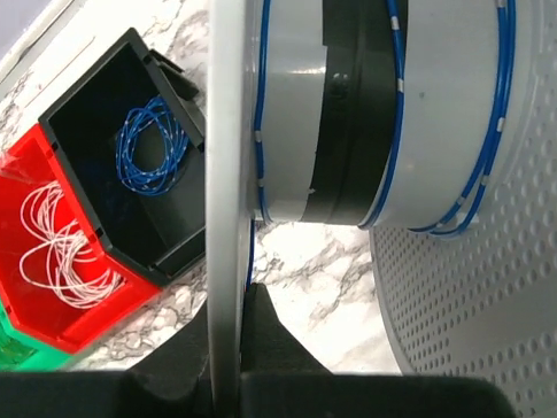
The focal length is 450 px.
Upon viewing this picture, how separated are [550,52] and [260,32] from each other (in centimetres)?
6.4

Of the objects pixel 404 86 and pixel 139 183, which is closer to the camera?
pixel 404 86

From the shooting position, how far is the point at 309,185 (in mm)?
118

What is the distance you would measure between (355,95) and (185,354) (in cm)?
7.0

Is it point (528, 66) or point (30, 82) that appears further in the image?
point (30, 82)

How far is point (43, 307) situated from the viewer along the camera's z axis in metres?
0.411

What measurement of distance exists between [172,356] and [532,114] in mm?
93

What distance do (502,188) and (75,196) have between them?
0.344 metres

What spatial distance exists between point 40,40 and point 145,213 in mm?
253

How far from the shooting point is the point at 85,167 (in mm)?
393

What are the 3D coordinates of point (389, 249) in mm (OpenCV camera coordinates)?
(44, 16, 179)

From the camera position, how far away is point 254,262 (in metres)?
0.397

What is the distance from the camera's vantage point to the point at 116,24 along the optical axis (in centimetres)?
46.9

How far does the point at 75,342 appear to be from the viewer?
40.9cm

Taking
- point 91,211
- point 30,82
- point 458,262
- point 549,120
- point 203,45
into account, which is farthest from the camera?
point 30,82

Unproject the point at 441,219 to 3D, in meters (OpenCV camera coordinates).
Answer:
(0.046, 0.003, 0.129)

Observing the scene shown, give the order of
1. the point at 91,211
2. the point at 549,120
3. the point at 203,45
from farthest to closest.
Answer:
the point at 203,45, the point at 91,211, the point at 549,120

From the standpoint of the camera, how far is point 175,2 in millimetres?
447

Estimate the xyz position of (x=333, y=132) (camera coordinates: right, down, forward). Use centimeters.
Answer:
(1.3, -1.8, 11.2)

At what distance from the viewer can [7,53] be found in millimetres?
524

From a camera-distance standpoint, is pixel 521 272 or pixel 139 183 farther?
pixel 139 183

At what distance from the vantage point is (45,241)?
0.455 m

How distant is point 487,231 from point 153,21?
0.428m
